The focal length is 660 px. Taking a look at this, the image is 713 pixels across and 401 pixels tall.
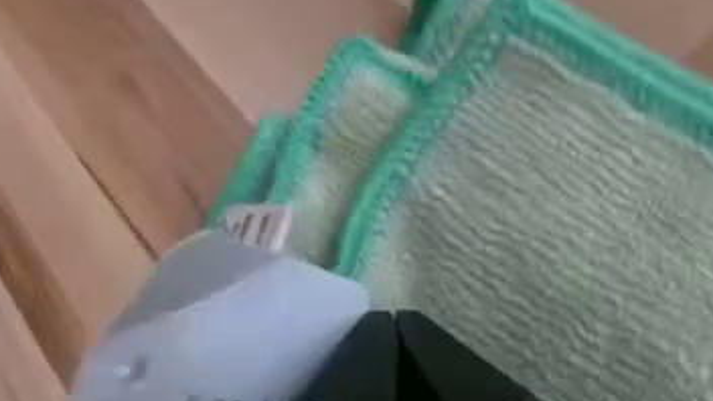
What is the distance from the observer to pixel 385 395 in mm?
74

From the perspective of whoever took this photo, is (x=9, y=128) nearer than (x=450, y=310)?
No

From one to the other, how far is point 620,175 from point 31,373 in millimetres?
160

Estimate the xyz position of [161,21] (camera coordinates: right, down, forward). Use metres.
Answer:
(-0.053, -0.048, 0.178)

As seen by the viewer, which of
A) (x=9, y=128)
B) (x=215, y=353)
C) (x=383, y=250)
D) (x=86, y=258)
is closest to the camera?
(x=215, y=353)

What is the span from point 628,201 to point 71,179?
0.474 feet

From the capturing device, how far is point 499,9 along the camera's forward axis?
13.9cm

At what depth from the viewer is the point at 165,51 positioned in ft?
0.58

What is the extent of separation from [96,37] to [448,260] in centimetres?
12.2

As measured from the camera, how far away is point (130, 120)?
0.583 ft

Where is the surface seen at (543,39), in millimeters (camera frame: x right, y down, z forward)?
(38, -32, 135)

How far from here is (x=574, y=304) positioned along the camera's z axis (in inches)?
4.95

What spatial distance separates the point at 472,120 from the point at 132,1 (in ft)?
0.35

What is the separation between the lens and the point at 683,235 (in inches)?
4.73

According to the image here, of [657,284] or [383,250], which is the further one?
[383,250]

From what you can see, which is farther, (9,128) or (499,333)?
(9,128)

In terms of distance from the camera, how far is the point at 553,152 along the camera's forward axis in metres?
0.13

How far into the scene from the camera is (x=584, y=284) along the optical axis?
4.94 inches

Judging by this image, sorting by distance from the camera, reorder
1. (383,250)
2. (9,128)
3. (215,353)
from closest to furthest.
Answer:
1. (215,353)
2. (383,250)
3. (9,128)

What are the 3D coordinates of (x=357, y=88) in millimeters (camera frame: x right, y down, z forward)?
(0, -25, 150)

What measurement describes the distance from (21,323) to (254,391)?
120mm

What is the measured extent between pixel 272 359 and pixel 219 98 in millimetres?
87

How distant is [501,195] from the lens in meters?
0.13
